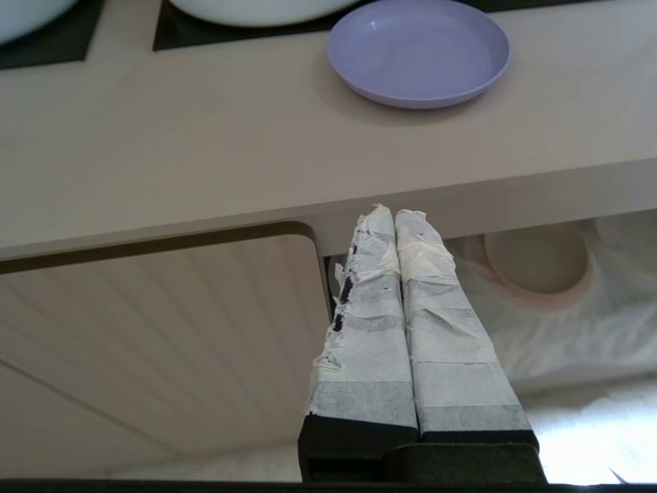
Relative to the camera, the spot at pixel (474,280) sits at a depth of 80.2 centimetres.
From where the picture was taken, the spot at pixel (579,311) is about 76.9 centimetres away.
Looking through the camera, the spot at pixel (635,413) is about 105.8 centimetres away.
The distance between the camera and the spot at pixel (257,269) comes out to 46.3 centimetres.
